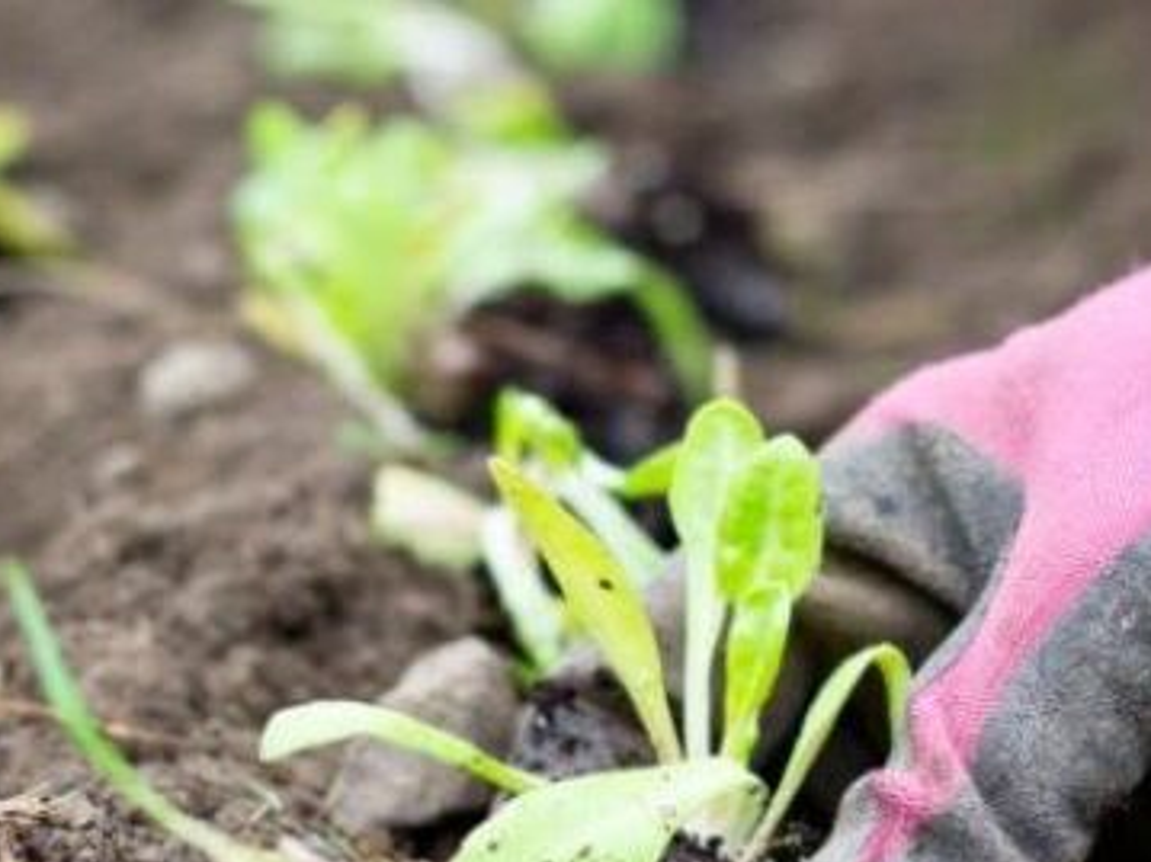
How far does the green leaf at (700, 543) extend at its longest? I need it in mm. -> 51 millimeters
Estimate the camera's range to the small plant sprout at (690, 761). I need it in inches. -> 22.9 inches
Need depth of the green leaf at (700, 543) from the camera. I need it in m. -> 0.603 meters
